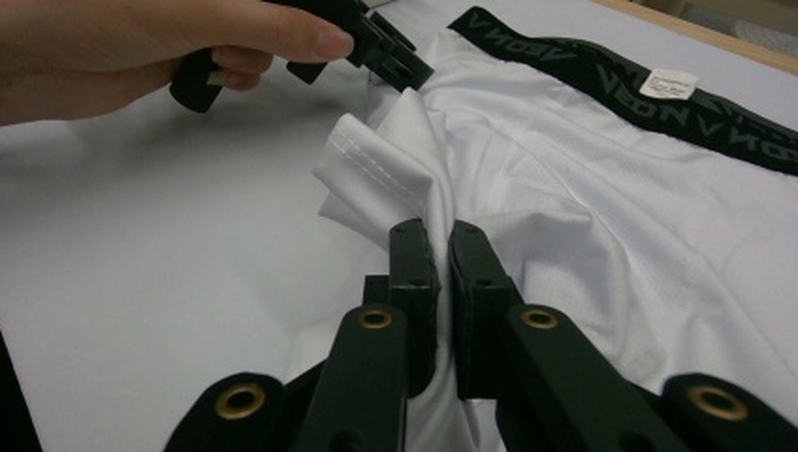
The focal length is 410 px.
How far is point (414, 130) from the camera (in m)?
0.157
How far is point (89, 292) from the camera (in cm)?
17.7
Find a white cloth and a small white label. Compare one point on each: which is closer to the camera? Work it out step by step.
White cloth: pixel (644, 243), depth ≈ 20.3 cm
Small white label: pixel (669, 83), depth ≈ 28.2 cm
Depths: 20.3 < 28.2
Closer: white cloth
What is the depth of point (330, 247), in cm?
19.8
